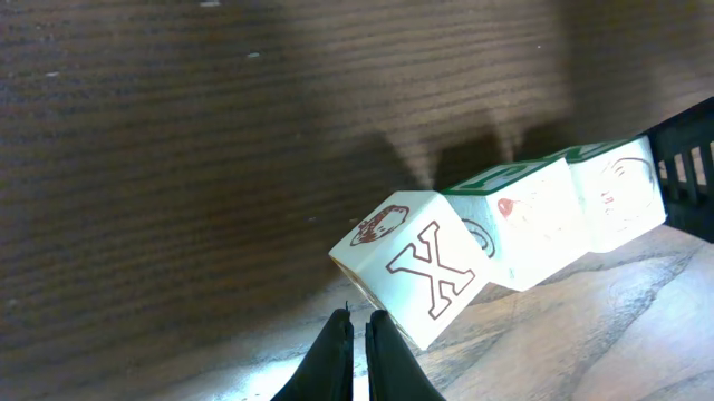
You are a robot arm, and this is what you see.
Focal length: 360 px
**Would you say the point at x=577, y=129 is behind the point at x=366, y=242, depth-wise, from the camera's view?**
Yes.

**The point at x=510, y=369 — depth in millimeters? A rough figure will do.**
~138 mm.

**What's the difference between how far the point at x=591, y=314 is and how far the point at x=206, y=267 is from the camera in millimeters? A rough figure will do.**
~47 mm.

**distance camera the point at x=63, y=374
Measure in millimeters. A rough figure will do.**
~94 mm.

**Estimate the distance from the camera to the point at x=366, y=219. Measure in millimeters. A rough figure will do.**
~114 mm.

